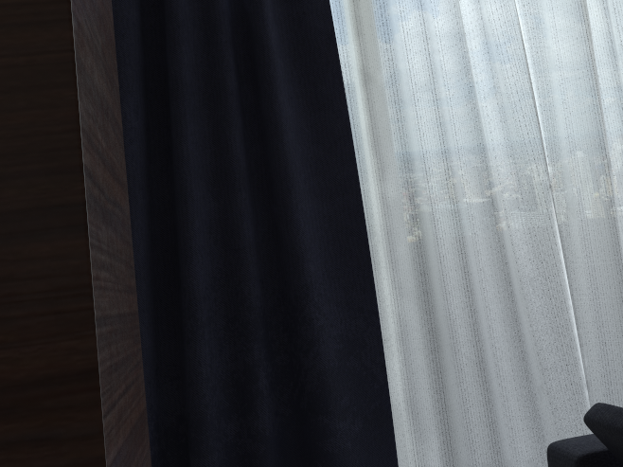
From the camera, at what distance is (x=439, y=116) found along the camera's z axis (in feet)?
8.31

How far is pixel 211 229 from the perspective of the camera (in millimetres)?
2376

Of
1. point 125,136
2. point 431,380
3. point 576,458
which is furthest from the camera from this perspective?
point 431,380

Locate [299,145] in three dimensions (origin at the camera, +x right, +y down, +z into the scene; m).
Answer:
(-0.03, -0.26, 2.42)

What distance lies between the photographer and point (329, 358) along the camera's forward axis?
237 centimetres

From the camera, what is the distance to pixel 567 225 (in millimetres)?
2567

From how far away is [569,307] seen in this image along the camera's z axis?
2.55 meters

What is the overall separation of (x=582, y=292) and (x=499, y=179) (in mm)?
415

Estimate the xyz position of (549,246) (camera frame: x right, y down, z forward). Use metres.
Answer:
(0.72, 0.04, 2.56)

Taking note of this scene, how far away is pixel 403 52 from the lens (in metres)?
2.59

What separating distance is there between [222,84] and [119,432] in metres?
1.67

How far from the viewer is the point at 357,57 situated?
8.45ft

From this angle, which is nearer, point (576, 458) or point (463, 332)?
point (576, 458)

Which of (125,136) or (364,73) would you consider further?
(364,73)

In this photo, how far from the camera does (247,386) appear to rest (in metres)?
2.35

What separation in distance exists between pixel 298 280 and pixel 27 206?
1.66 m

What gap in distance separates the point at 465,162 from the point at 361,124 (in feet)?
1.13

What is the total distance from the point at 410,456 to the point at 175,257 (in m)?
0.88

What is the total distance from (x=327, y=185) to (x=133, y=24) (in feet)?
2.39

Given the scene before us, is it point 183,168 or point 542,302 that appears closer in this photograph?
point 183,168

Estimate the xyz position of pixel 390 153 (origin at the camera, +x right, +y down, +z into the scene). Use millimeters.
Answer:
(239, -240, 2520)

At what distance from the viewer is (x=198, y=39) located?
7.92 feet

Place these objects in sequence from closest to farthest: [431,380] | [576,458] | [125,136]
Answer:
[576,458] → [125,136] → [431,380]
